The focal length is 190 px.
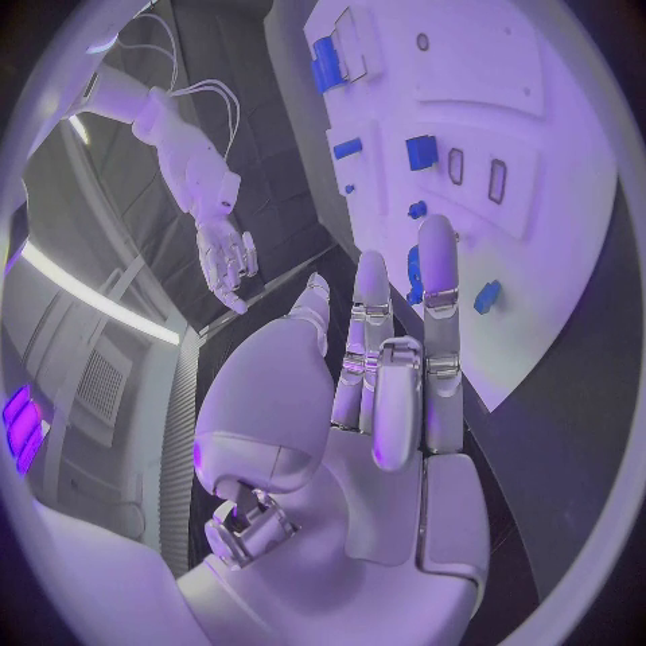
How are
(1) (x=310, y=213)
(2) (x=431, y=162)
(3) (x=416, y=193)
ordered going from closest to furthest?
(2) (x=431, y=162) < (3) (x=416, y=193) < (1) (x=310, y=213)

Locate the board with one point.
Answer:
[565, 269]

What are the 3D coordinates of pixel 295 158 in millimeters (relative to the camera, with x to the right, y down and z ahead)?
(-196, -836, 937)

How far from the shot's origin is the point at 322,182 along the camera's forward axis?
488 mm

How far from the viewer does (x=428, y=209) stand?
160 mm

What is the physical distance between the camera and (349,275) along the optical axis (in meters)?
1.04

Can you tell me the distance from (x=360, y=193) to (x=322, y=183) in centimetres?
29.3

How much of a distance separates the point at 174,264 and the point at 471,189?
1.44 metres

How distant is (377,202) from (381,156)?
0.06 m

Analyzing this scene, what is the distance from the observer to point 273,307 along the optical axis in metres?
1.18

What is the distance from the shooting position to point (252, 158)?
826 millimetres

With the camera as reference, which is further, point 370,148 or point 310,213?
point 310,213

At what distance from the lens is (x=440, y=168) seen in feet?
0.37

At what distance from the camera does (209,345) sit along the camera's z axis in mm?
1297

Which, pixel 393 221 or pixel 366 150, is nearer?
pixel 366 150

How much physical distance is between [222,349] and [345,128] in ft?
4.33

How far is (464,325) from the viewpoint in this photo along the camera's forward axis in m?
0.17

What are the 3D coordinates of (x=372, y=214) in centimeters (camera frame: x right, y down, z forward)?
(8.1, -15.8, 29.2)
